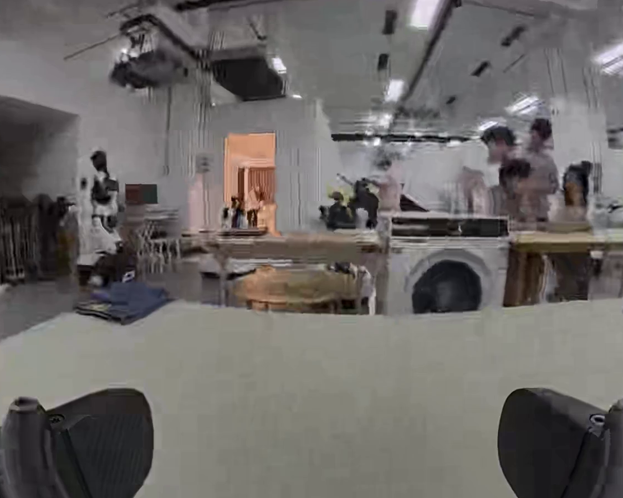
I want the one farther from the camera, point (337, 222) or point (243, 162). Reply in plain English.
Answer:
Comparing point (243, 162) and point (337, 222), the more distant object is point (243, 162).
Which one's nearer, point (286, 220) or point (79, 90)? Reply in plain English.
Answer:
Between point (286, 220) and point (79, 90), the one closer to the camera is point (79, 90).
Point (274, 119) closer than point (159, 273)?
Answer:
no
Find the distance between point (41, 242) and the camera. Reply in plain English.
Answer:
The depth of point (41, 242) is 3.41 m.
